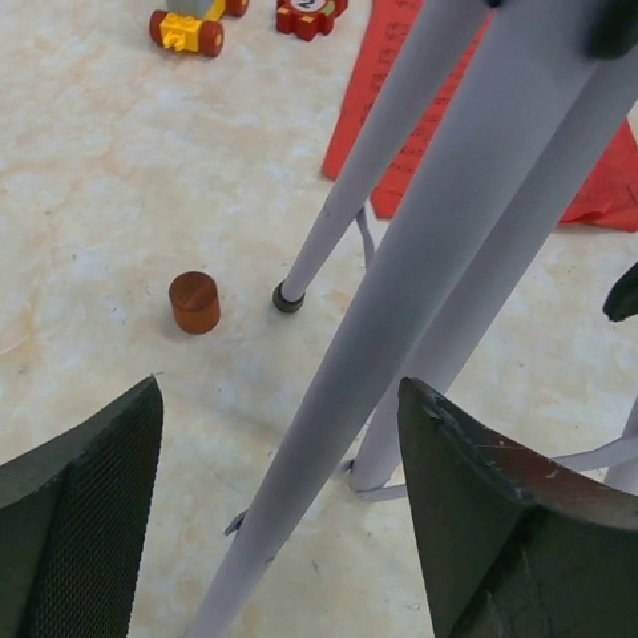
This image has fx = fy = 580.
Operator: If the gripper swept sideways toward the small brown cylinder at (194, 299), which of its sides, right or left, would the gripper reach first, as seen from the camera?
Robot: Right.
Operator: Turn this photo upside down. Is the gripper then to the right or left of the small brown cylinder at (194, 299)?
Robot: Left.
